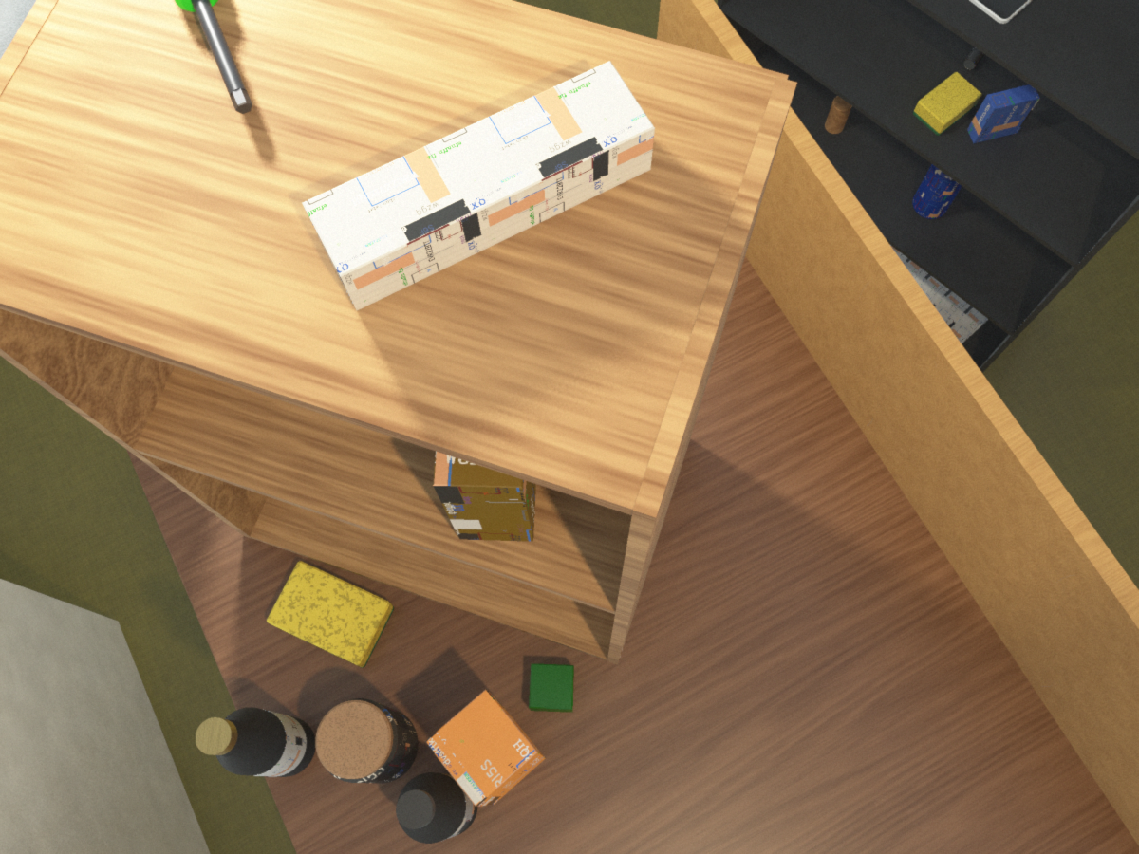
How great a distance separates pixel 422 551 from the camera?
1.155 m

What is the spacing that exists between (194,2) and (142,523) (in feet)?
5.326

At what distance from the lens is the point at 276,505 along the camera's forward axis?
3.852 ft

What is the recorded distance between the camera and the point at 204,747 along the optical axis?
0.881 metres

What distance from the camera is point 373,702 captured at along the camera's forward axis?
3.230 ft

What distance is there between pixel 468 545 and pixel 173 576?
4.474 ft

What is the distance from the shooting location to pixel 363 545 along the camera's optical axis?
115.8cm

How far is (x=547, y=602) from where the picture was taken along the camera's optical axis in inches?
44.69

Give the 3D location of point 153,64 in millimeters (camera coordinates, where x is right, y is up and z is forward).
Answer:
(-238, 207, 605)

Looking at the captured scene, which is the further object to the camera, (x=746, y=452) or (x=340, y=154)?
(x=746, y=452)

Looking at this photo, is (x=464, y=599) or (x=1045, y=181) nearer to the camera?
(x=464, y=599)

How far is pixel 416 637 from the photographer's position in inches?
44.75

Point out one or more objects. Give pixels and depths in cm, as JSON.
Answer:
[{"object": "box", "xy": [482, 184], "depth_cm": 53.1}]

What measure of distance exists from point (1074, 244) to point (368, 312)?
55.16 inches

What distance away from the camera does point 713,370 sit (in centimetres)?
123.1

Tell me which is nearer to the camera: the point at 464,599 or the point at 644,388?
the point at 644,388

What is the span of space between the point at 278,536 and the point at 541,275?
0.705 meters

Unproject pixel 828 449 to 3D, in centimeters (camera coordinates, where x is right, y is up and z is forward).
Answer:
(29.2, -2.5, 119.8)
